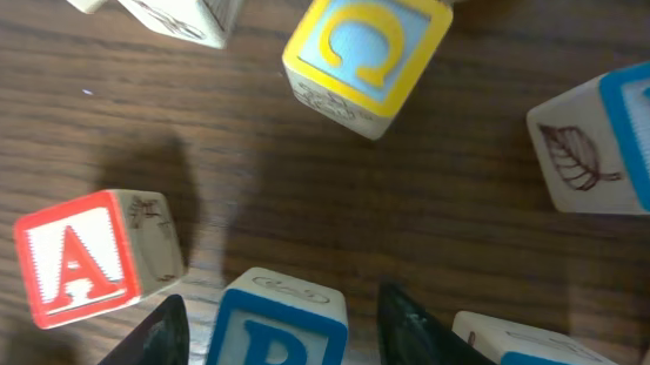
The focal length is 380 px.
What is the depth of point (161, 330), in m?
0.076
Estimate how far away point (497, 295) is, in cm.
10.7
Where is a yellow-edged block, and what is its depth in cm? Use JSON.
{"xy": [375, 22], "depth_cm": 8.8}
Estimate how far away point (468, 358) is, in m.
0.060
